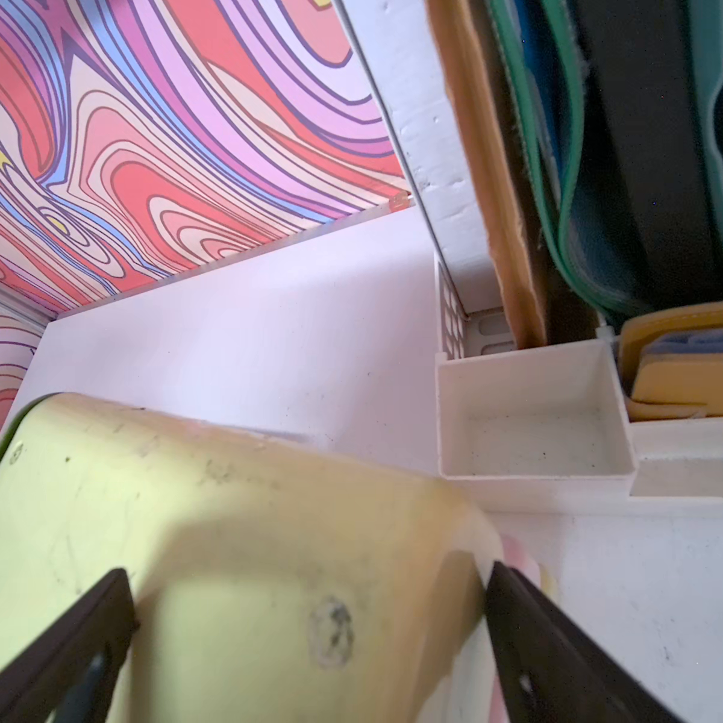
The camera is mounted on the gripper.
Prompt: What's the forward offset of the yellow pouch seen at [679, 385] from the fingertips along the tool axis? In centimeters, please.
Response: 9.0 cm more.

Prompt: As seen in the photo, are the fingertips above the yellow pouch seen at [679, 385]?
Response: No.

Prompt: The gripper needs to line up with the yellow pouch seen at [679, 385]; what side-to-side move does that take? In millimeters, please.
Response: About 155 mm to the right.

